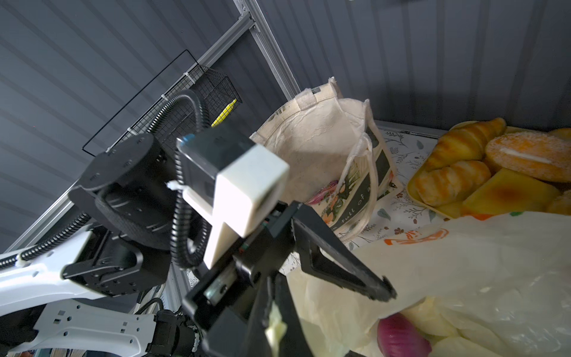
depth to the point at <402, 25>: 16 inches.
real distance the point at <127, 133> to the point at <208, 296>: 23 inches.
the point at <434, 43> distance to camera: 15 inches.
foreground pick, the point at <498, 21> vs the point at <441, 75>: The point at <498, 21>.
